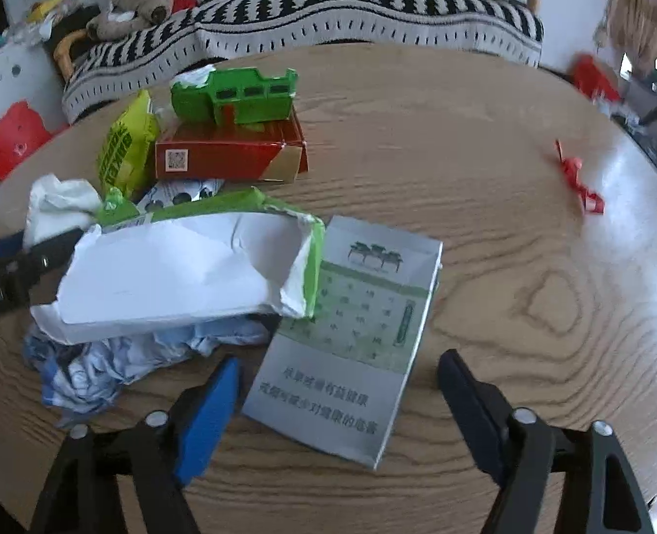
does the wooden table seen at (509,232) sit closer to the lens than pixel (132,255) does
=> nope
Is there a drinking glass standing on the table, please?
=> No, there is no drinking glass standing on the table.
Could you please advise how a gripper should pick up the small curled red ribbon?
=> Pinch it gently between the fingertips.
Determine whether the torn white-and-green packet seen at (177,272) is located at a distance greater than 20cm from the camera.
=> nope
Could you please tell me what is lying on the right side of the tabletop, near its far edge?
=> It is a small, twisted red strip that looks like a ribbon.
